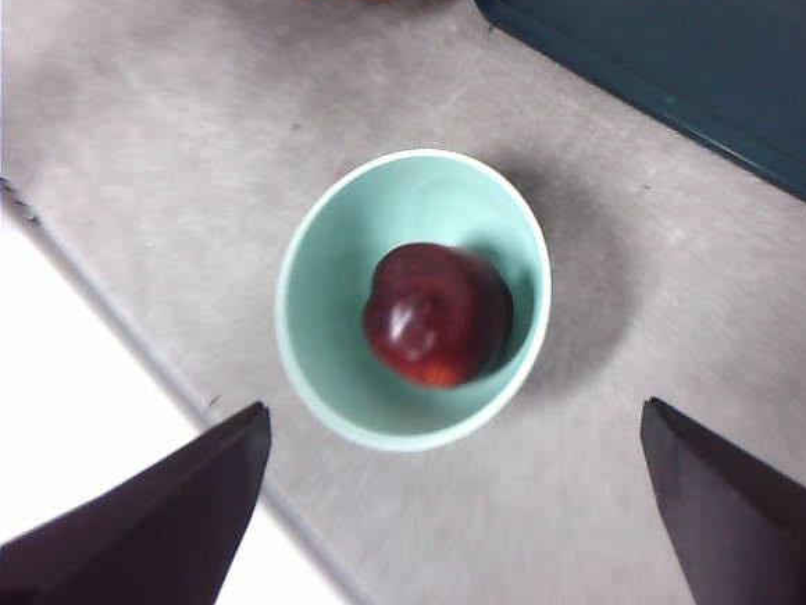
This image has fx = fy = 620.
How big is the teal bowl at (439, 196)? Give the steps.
Physical size ≈ 12.1 cm
Edges: (413, 150), (413, 449)
Size in pixels = 449 - 150 = 299 px
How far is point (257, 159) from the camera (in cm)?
36.3
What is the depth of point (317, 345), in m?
0.282
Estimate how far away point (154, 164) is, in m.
0.391
